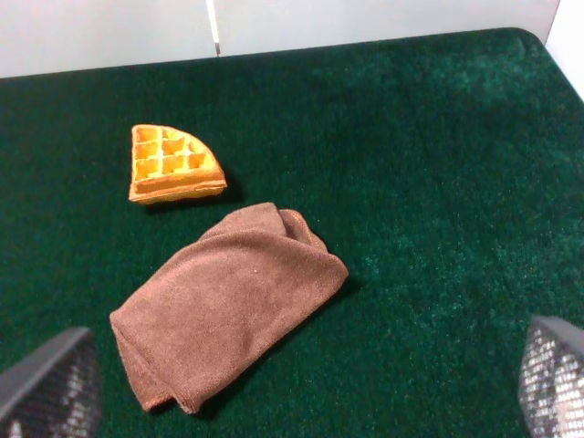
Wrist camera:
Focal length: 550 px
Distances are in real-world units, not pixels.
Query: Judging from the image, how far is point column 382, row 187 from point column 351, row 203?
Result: 35 millimetres
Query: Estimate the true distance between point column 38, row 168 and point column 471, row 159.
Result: 419 millimetres
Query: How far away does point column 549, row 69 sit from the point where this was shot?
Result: 625 millimetres
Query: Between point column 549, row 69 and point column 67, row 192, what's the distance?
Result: 526 millimetres
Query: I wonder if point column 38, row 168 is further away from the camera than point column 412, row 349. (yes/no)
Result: yes
